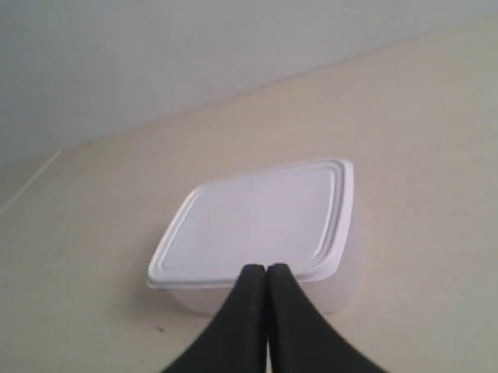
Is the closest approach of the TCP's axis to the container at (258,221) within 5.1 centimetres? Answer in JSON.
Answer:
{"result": false}
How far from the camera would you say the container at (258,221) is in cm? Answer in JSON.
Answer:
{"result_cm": 35.0}
